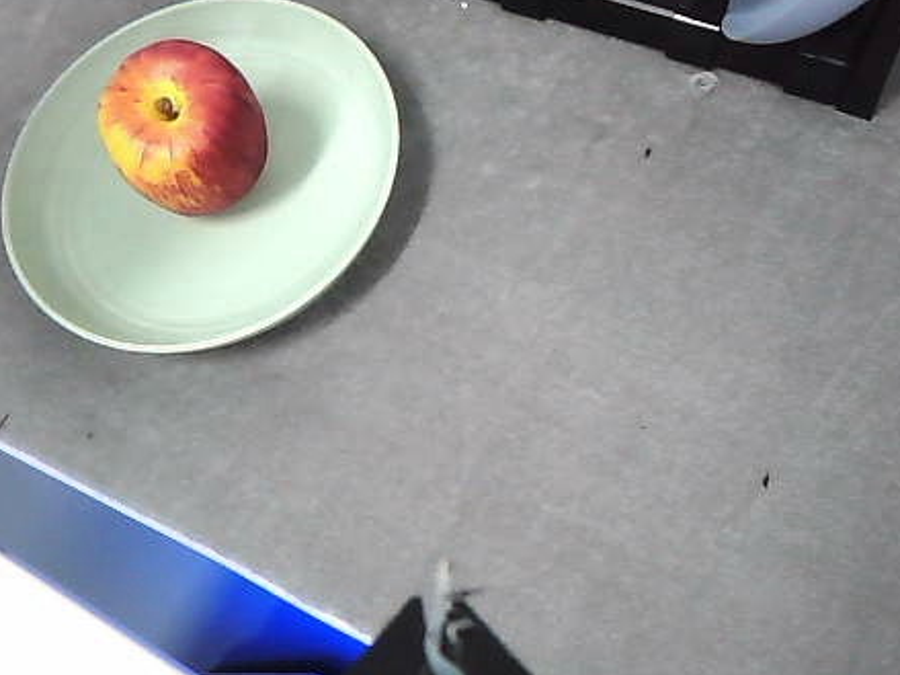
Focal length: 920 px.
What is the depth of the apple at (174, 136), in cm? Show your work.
Real size ≈ 6.9 cm
Endpoints: (128, 184), (238, 73)
Size in the image = √((238 − 128)² + (184 − 73)²) = 156 px
Distance = focal length × real size / size in the image = 920 × 6.9 / 156 = 40.7 cm
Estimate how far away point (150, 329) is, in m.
0.44
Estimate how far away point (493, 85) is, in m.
0.46
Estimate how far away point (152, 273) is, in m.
0.45
